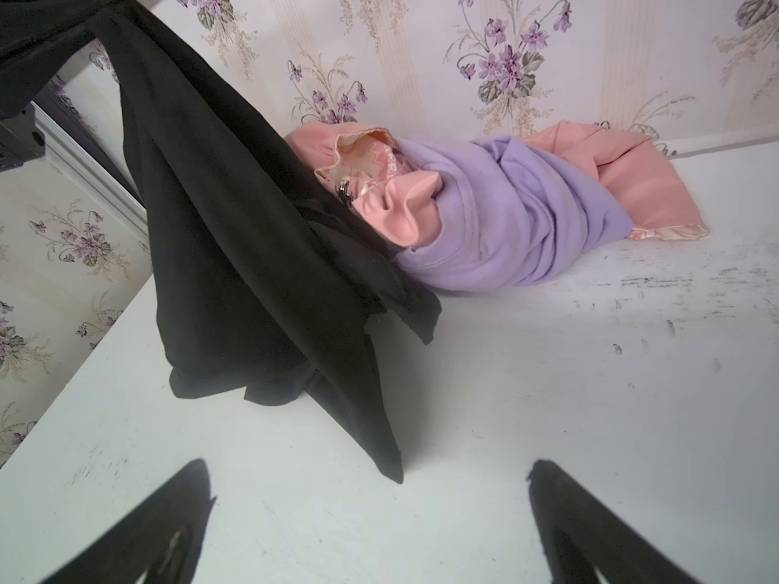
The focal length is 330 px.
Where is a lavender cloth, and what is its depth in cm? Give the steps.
Position in the image: (524, 211)
Endpoints: (513, 136), (513, 285)
Size in the image = 285 - 136 = 149 px
Actual size ~ 13.0 cm
Distance = focal length * actual size / size in the image = 330 * 13.0 / 149 = 28.8 cm
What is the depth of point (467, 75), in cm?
38.7
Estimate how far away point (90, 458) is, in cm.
44.1
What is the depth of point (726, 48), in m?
0.304
